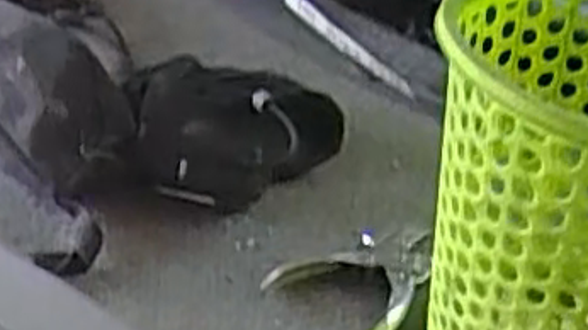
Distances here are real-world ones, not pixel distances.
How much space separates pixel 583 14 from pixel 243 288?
0.301m

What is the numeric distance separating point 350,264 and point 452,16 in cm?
23.8

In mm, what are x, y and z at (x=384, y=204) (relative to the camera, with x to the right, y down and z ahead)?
(75, 33, 908)

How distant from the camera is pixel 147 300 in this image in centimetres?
77.0

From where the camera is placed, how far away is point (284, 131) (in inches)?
34.66

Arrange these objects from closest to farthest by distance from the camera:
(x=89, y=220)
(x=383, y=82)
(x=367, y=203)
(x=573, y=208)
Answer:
(x=573, y=208) < (x=89, y=220) < (x=367, y=203) < (x=383, y=82)

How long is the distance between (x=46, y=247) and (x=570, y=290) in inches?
15.11

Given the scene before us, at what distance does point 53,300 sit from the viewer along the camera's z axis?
707mm

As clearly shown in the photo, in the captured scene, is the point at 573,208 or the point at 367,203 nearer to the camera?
the point at 573,208

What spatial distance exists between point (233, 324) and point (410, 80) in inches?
16.22

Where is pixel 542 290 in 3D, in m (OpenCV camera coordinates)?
(0.137, 0.069, 0.611)

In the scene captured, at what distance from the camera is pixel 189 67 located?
984 mm

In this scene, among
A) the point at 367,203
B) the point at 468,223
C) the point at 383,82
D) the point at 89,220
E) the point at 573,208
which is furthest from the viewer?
the point at 383,82

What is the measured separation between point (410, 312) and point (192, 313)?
14.9cm

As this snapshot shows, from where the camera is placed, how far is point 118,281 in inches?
30.87

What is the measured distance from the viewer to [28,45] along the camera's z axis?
86.2cm

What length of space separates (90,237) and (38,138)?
3.99 inches

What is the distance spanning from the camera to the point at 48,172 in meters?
0.818

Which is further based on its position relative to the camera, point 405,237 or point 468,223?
point 405,237

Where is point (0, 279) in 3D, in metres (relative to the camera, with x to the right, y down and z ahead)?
(-0.187, 0.073, 0.714)

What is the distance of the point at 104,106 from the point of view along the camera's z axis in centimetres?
89.0

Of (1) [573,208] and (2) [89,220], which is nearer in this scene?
(1) [573,208]

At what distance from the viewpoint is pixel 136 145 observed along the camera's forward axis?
861mm
